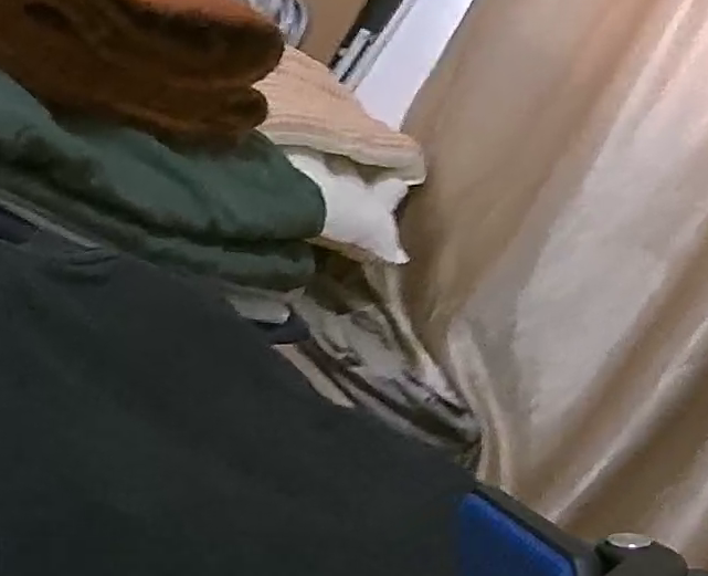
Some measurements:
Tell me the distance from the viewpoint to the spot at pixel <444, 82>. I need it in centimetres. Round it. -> Roughly 153 cm.
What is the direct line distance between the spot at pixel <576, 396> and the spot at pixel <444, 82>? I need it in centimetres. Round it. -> Roughly 68 cm.
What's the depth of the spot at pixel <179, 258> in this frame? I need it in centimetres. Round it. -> Roughly 42 cm.
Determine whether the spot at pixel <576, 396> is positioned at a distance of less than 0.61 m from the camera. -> No.
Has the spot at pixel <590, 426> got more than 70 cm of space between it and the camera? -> Yes.
